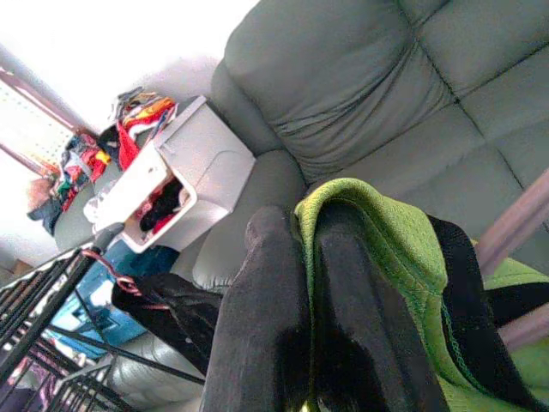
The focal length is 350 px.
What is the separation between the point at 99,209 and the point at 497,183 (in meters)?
0.988

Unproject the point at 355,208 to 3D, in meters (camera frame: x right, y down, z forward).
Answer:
(0.019, 0.001, 0.085)

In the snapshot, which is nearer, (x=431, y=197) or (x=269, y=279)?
(x=269, y=279)

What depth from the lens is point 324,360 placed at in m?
0.061

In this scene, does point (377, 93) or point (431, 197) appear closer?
point (431, 197)

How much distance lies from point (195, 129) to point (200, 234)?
306mm

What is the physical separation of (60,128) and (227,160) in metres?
1.020

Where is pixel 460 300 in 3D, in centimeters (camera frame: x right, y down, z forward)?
(5.4, 2.9, 10.1)

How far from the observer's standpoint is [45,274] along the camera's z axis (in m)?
0.658

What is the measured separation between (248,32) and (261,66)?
11.5 centimetres

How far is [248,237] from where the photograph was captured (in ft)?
0.255

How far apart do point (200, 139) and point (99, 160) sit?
0.690 meters

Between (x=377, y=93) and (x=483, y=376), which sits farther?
(x=377, y=93)

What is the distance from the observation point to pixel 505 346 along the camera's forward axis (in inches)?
3.94

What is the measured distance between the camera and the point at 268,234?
0.233ft

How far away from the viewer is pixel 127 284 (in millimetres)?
614

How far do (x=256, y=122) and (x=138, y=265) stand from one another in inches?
22.57

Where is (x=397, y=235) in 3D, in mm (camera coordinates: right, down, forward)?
(31, 8, 90)

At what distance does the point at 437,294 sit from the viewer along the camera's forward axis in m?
0.096

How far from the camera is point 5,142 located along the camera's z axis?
1644 millimetres

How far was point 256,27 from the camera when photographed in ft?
3.285

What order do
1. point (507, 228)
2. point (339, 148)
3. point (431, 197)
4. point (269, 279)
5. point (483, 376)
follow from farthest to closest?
point (339, 148) > point (431, 197) > point (507, 228) > point (483, 376) > point (269, 279)

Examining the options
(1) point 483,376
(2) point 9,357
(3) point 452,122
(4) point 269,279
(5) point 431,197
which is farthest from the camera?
(3) point 452,122
